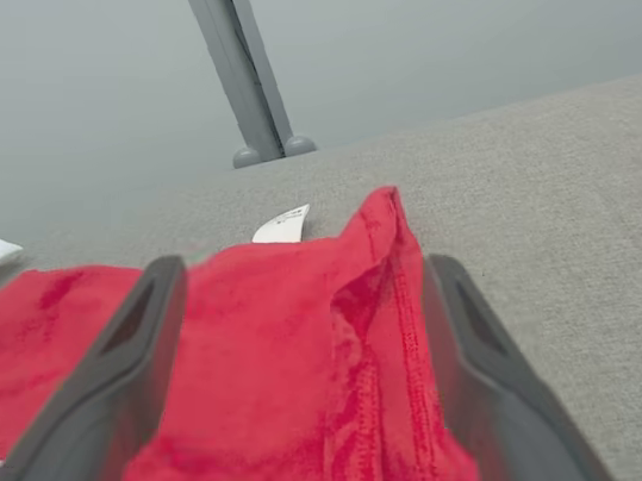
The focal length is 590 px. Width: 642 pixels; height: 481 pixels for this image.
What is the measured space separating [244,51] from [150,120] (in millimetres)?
151

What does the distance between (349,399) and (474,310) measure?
0.112 meters

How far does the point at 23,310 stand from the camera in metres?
0.287

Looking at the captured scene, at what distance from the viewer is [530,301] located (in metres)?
0.231

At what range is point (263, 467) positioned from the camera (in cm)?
18.9

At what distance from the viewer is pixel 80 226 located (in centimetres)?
41.2

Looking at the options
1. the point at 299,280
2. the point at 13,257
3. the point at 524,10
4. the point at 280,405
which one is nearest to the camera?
the point at 280,405

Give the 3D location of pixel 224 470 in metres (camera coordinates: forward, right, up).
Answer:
(0.192, -0.032, -0.075)

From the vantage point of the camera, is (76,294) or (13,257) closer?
(76,294)

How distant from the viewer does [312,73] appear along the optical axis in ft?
2.250

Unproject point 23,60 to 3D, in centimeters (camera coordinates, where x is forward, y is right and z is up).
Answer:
(68.6, -36.3, 22.0)

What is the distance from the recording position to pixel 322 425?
0.643ft

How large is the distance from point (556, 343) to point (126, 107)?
25.11 inches

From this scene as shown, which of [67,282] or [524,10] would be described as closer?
[67,282]

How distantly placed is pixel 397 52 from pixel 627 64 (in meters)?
0.256

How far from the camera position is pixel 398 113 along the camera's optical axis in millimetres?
709

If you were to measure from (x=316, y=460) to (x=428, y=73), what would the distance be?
0.573 metres

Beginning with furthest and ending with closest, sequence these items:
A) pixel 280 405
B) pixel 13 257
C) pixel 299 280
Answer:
1. pixel 13 257
2. pixel 299 280
3. pixel 280 405

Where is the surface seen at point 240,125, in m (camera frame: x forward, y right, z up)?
(0.731, -0.104, 0.145)

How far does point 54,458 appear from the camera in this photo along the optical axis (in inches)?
2.56

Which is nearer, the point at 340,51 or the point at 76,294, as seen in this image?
the point at 76,294

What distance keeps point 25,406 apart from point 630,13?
0.675 m

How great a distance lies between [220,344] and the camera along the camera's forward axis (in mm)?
245
